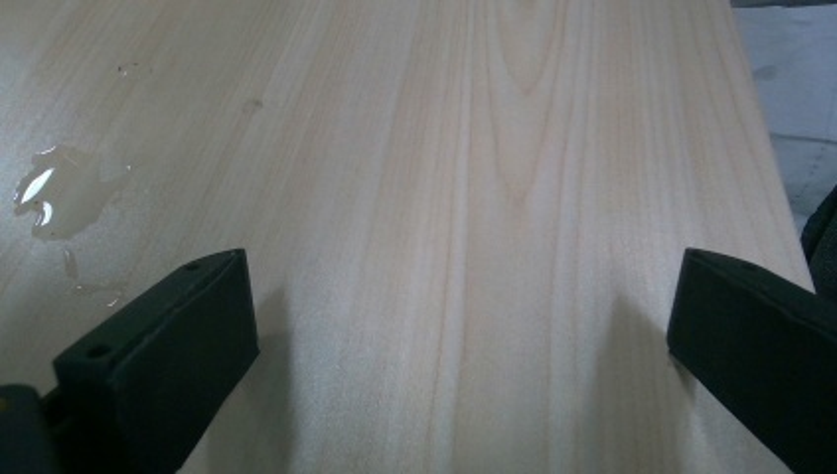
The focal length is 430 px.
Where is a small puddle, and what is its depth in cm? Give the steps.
Pixel: (60, 188)
Endpoints: (42, 238), (88, 152)
Apparent size = sqrt((88 - 42)^2 + (238 - 152)^2) = 98 px
Physical size ≈ 2.7 cm
Distance = focal length * physical size / apparent size = 430 * 2.7 / 98 = 11.8 cm
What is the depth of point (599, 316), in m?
0.100
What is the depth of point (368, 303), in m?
0.101
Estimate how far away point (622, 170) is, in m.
0.120
